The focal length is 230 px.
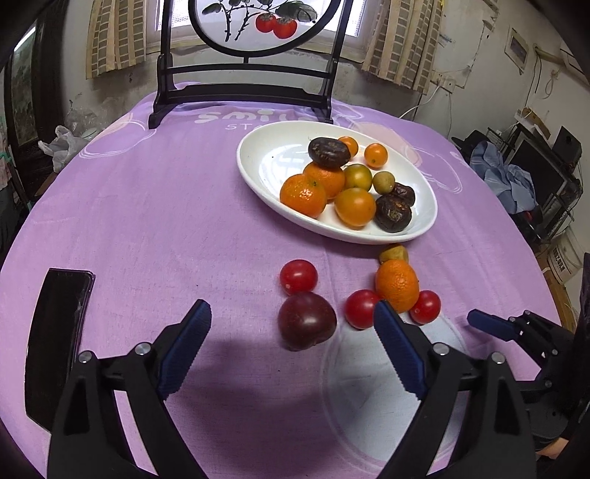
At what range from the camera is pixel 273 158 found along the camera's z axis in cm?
28.5

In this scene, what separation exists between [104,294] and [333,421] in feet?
0.665

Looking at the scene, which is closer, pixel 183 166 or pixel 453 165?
pixel 183 166

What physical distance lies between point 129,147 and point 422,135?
2.162 feet

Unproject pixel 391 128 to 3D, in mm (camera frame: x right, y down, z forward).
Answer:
(234, -267, 446)

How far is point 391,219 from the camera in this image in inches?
8.33

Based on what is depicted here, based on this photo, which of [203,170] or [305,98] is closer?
[203,170]

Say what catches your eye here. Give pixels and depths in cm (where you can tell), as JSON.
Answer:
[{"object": "round painted panel", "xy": [246, 27]}, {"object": "dark plum", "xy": [307, 320], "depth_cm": 13.1}, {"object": "black phone", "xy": [55, 339]}, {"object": "white oval plate", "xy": [266, 173], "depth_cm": 26.2}, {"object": "small yellow fruit", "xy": [394, 253], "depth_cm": 19.0}]

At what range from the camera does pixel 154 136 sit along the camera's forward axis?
11.78 inches

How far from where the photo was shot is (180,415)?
0.102 meters

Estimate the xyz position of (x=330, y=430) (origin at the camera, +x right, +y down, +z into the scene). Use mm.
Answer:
(26, 126, 111)

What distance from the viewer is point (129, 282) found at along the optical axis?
5.98 inches

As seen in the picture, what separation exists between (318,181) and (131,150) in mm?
293

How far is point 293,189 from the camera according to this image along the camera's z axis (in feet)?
0.629

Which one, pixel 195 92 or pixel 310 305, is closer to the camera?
pixel 310 305

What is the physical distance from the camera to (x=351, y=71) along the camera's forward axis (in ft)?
2.682

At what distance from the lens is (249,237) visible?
20.4 centimetres

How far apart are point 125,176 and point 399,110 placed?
1238 millimetres
